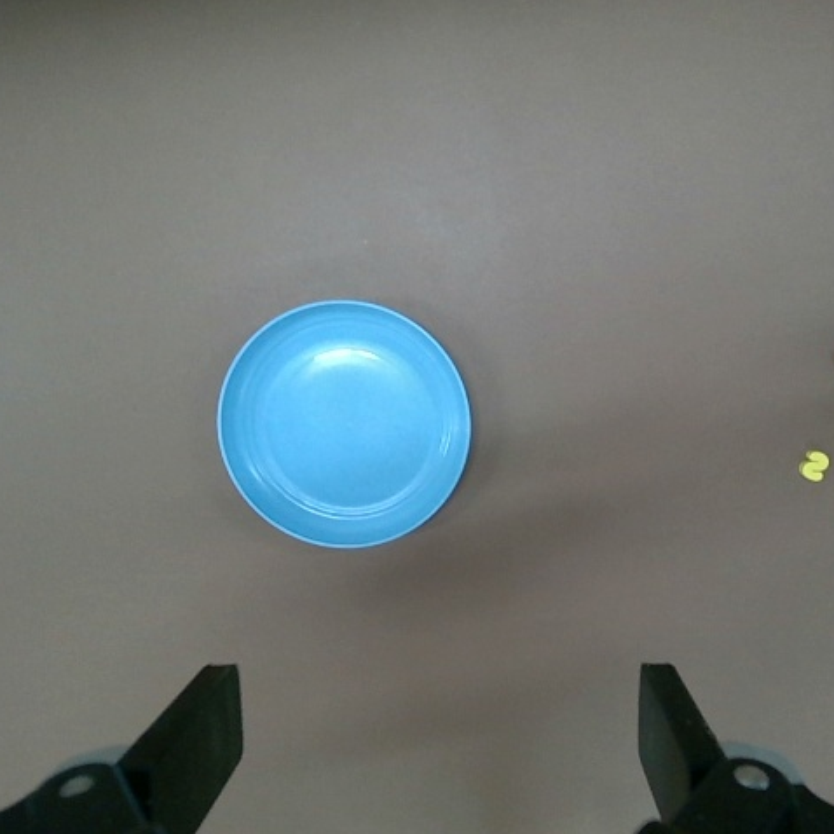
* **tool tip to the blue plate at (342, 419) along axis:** 39 cm
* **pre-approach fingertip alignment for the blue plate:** left 11 cm, then up 3 cm
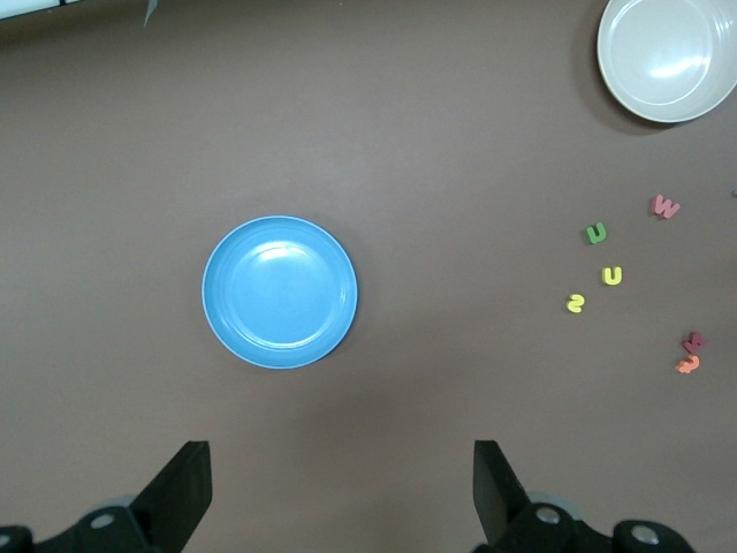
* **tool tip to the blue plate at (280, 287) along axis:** 43 cm
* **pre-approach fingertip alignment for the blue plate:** left 11 cm, then up 2 cm
